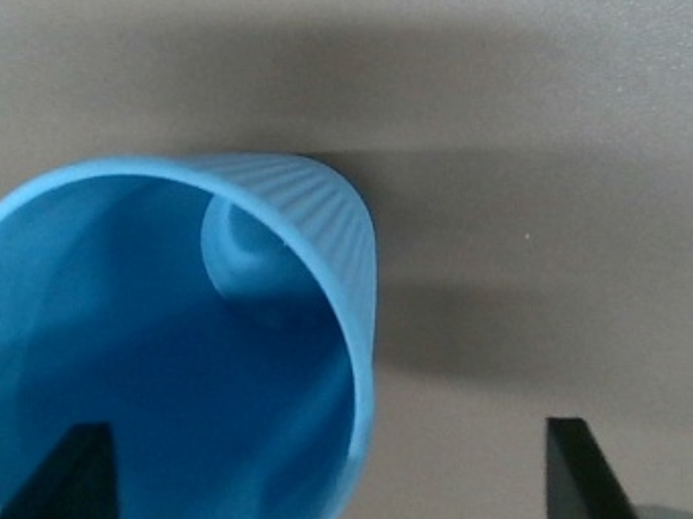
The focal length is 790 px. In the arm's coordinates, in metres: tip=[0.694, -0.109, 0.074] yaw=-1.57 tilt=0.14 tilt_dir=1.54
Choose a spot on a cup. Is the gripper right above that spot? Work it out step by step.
Cup: pixel (185, 303)
Spot straight below the gripper: (330, 438)
Offset right in the picture ~ -0.057 m
Offset up in the picture ~ 0.008 m
Picture right, in the arm's axes = (cos(yaw), sin(yaw)) = (cos(-1.57), sin(-1.57)) = (0.001, -1.000)
Picture up, in the arm's axes = (-sin(yaw), cos(yaw)) = (1.000, 0.001)
Move = offset right * picture right + offset up * picture up = -0.057 * (0.001, -1.000) + 0.008 * (1.000, 0.001) = (0.008, 0.057) m
Goal = tip + move = (0.694, -0.109) + (0.008, 0.057) = (0.702, -0.052) m
Distance to move = sqrt(0.008**2 + 0.057**2) = 0.058 m
Lined up (within 0.02 m)? 0.058 >= 0.02, so no
